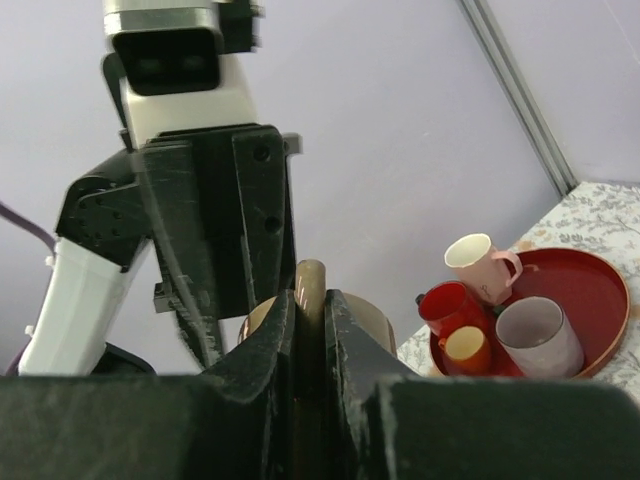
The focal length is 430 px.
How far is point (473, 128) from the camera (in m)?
0.824
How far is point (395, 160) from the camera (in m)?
0.798
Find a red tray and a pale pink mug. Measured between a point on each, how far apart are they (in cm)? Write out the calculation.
Red tray: pixel (567, 275), depth ≈ 69.8 cm
Pale pink mug: pixel (476, 259), depth ≈ 70.9 cm
Offset across the image ≈ 14.7 cm
Depth offset = 70.9 - 69.8 = 1.1 cm
Total distance = √(offset across the image² + depth offset²) = √(14.7² + 1.1²) = 14.7 cm
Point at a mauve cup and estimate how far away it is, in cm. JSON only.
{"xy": [535, 312], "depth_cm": 59.0}
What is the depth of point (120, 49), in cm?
17.3
